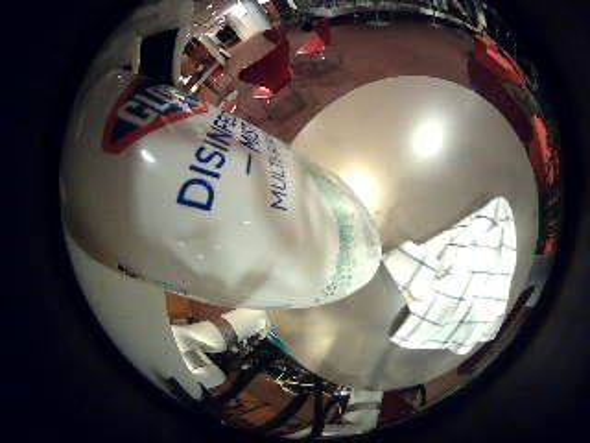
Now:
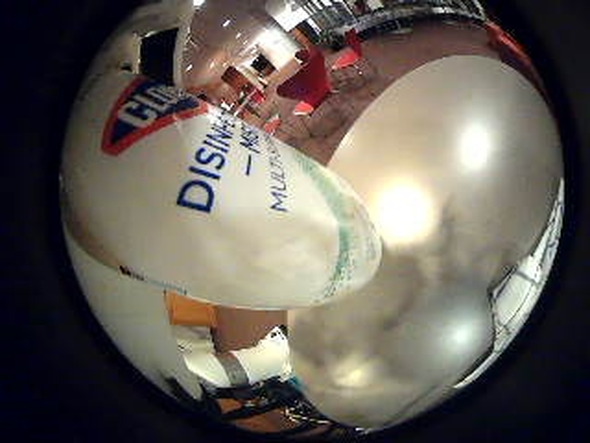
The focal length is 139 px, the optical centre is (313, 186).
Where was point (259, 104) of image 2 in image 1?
[218, 79]
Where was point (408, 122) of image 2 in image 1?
[336, 138]
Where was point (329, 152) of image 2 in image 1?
[286, 136]
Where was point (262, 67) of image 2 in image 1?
[226, 37]
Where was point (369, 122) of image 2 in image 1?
[310, 134]
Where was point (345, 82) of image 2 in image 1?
[308, 67]
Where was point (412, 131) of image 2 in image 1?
[337, 146]
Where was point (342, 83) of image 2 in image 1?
[304, 68]
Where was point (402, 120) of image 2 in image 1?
[333, 136]
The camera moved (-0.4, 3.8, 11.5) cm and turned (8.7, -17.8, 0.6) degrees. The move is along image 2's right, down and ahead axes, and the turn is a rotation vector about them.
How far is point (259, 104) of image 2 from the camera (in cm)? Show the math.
Match in image 1: (218, 79)
Lens distortion: too large to triangulate
Depth by eye: about 366.4 cm
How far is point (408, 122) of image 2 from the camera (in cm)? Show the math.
Match in image 1: (336, 138)
Lens distortion: too large to triangulate
Depth by eye: about 19.0 cm
